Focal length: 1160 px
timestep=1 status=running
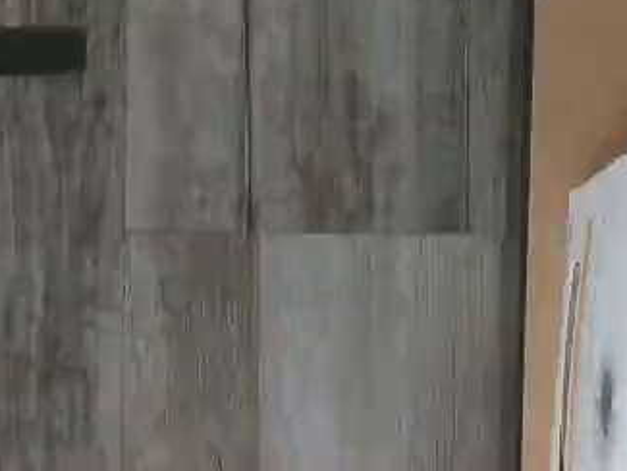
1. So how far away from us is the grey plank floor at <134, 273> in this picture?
The range from the camera to the grey plank floor at <134, 273> is 0.462 m.
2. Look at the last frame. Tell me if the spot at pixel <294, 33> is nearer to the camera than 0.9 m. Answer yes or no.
yes
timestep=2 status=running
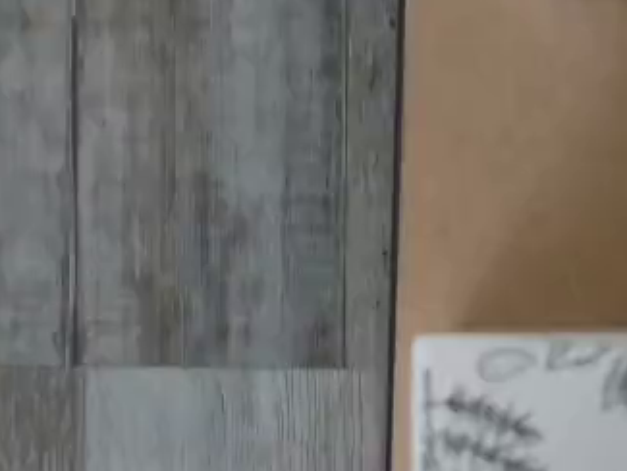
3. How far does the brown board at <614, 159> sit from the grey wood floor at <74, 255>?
Straight-line distance, the grey wood floor at <74, 255> to the brown board at <614, 159>: 0.176 m.
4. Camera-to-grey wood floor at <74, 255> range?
The grey wood floor at <74, 255> has a depth from the camera of 0.374 m.
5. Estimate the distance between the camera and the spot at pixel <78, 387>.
Measured from the camera, the spot at pixel <78, 387> is 0.370 m away.
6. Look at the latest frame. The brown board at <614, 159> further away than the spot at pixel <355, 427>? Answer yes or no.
no
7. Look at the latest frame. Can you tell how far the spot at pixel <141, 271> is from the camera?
The z-distance from the camera to the spot at pixel <141, 271> is 0.372 m.
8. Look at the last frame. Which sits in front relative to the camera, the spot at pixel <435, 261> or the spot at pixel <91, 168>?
From the camera's viewpoint, the closer of the spot at pixel <435, 261> and the spot at pixel <91, 168> is the spot at pixel <435, 261>.
